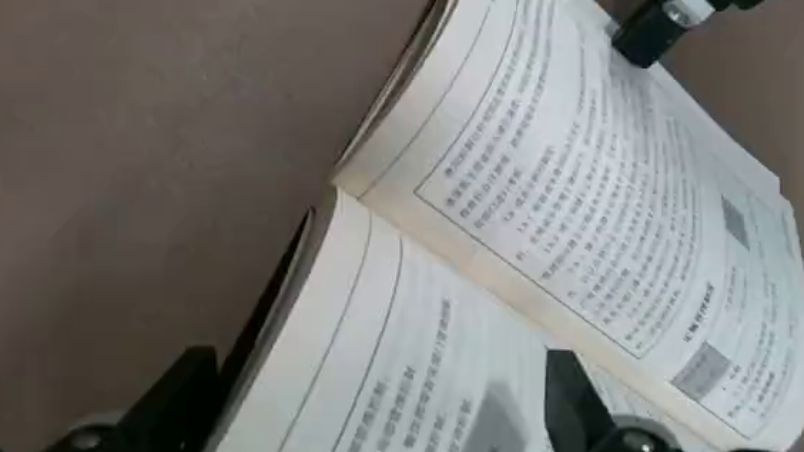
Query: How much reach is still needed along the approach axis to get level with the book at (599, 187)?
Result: 2.3 in forward.
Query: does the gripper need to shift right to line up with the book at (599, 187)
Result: Yep.
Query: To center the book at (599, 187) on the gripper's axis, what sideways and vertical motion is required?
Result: 3.0 in right, 1.6 in up.
